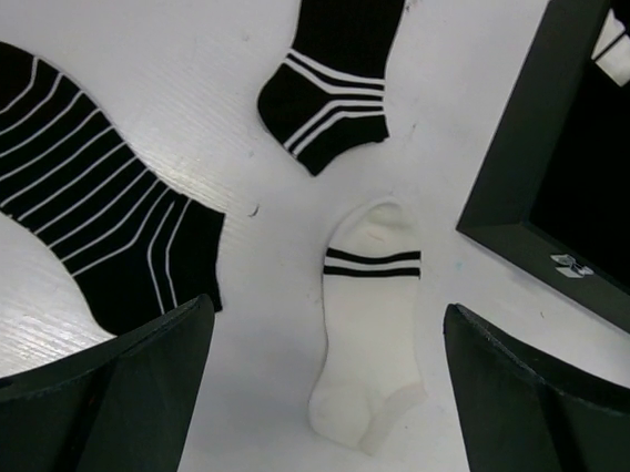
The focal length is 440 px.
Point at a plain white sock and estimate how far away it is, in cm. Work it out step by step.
Location: (371, 383)
Edges: (362, 449), (389, 198)
Size in the image = √((389 − 362)² + (449 − 198)²) = 252 px
Actual size ≈ 19.2 cm
Depth = focal length × actual size / size in the image = 440 × 19.2 / 252 = 33.5 cm
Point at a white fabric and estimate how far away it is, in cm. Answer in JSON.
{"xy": [627, 58], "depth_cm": 37.3}
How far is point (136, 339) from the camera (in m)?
0.104
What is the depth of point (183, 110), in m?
0.287
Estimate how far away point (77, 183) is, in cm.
26.3
